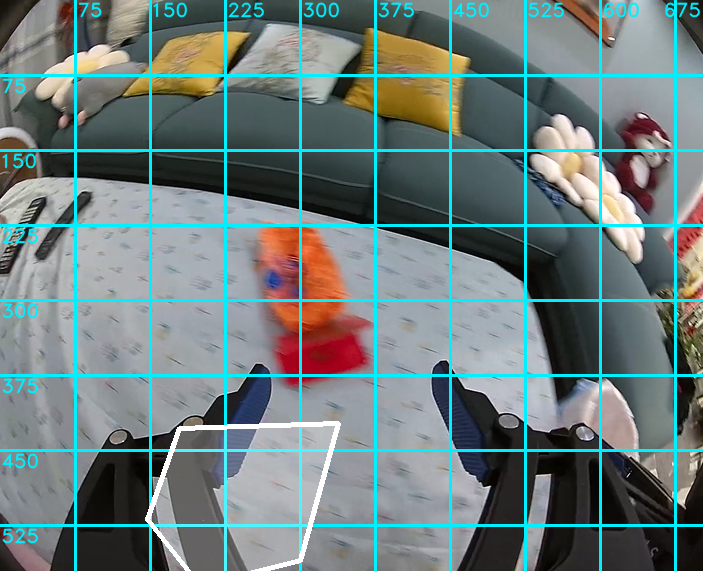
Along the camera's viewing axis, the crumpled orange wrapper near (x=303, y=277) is 31.6 cm out.
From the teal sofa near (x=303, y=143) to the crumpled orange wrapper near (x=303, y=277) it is 51.7 cm.
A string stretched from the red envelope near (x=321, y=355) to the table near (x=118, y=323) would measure 23.4 cm.
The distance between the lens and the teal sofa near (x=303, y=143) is 67.5 cm.
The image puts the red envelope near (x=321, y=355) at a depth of 27.9 cm.
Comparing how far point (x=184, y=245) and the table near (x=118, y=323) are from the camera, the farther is point (x=184, y=245).
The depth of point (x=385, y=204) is 74.7 cm.
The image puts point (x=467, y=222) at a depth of 74.9 cm.
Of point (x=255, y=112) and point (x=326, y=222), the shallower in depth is point (x=326, y=222).
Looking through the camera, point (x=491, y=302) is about 38.5 cm away.
